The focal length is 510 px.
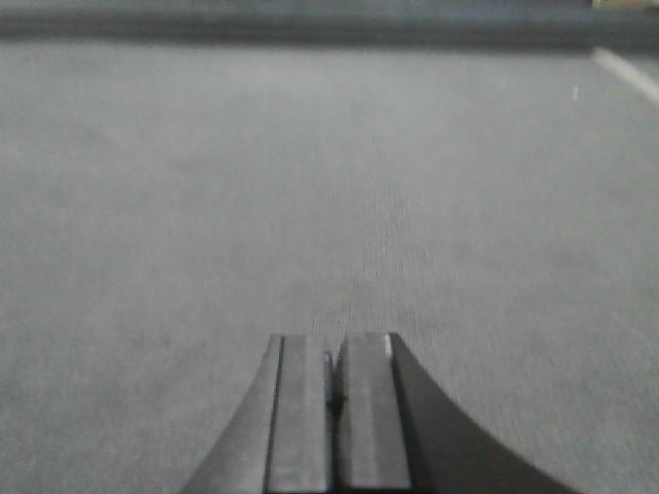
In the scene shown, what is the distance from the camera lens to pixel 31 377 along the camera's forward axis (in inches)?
11.80

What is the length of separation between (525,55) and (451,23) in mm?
134

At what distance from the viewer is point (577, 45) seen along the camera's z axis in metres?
0.829

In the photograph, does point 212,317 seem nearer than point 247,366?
No

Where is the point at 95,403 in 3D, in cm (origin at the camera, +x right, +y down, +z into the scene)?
(-12.9, 9.6, 28.4)

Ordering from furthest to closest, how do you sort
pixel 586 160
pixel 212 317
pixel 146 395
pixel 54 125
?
1. pixel 54 125
2. pixel 586 160
3. pixel 212 317
4. pixel 146 395

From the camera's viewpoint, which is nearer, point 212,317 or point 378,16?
point 212,317

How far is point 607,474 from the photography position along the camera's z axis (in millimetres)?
246

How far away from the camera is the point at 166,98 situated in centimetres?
67.9

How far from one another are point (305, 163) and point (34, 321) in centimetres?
28.8

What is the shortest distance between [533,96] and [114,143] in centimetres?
53.4

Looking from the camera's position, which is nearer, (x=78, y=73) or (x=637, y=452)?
(x=637, y=452)

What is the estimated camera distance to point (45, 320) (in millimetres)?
340

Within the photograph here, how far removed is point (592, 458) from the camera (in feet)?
0.831

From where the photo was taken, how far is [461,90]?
2.333ft

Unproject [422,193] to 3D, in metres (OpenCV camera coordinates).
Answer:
(0.088, -0.034, 0.479)

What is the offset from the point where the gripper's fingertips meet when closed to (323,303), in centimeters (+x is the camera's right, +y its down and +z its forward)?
(-0.4, 2.0, 23.1)

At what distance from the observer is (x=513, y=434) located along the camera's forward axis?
0.267 meters

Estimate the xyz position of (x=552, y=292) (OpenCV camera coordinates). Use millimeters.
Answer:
(157, 44, 360)

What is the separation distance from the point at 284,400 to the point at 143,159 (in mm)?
494

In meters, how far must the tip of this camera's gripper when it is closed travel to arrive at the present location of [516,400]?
0.203

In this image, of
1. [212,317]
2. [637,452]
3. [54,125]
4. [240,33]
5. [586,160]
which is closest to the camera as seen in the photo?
[637,452]

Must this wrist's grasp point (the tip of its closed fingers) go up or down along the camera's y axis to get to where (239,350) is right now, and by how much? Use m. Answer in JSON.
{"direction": "down", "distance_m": 0.045}

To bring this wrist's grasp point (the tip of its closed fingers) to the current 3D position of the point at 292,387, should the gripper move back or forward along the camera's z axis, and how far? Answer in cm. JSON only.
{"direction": "back", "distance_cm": 2.8}

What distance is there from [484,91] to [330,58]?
265 mm

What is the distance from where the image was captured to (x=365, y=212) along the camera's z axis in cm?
45.2

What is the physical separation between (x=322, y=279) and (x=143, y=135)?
1.082 ft
